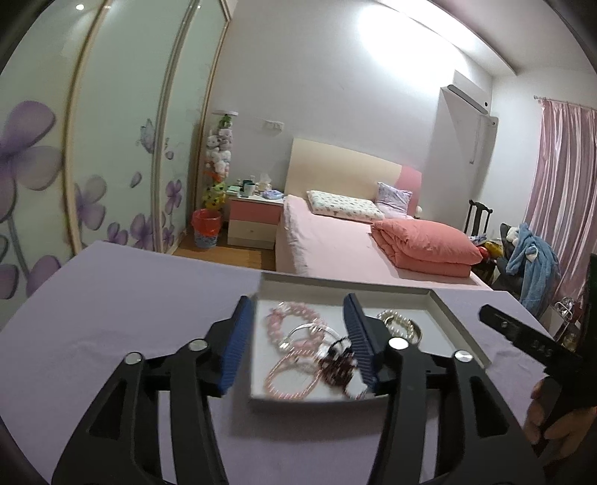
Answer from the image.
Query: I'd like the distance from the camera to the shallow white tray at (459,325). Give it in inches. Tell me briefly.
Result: Around 11.8 inches.
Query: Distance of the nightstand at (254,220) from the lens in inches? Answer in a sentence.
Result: It's roughly 77.3 inches from the lens.
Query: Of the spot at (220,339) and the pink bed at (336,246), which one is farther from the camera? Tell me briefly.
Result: Looks like the pink bed at (336,246).
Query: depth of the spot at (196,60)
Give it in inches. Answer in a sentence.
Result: I'd estimate 48.2 inches.
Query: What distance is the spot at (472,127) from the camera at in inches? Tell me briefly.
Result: About 83.7 inches.
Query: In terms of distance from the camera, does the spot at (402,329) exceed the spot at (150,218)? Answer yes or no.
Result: No.
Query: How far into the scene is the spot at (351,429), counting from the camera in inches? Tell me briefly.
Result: Roughly 6.5 inches.
